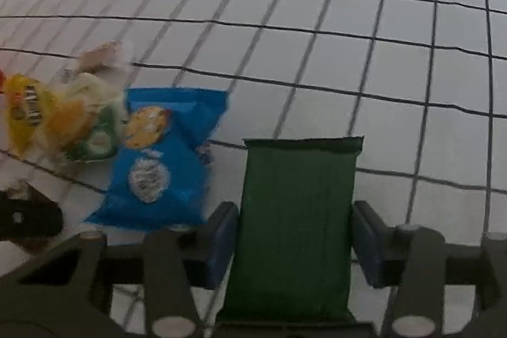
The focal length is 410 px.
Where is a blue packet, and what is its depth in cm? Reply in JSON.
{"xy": [162, 161], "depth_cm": 17.7}
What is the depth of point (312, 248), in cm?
12.3
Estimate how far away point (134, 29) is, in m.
0.292
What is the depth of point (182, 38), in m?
0.277
